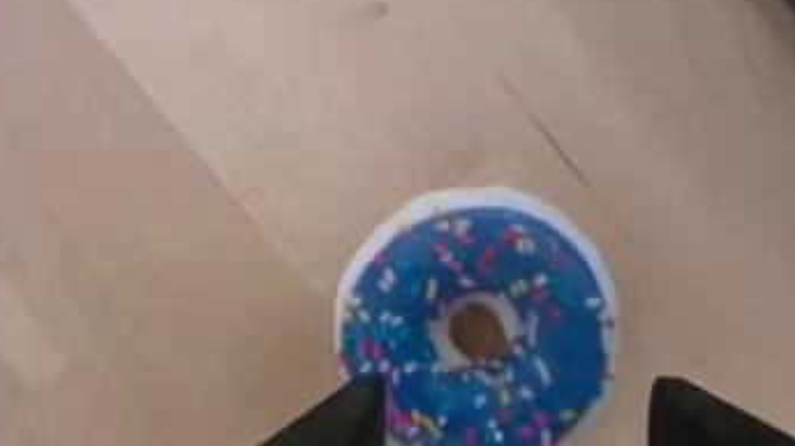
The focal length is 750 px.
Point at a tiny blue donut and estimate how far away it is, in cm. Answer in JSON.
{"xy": [477, 248], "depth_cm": 12.6}
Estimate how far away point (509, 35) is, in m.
0.138
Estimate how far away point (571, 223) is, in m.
0.141
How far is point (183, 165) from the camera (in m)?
0.145
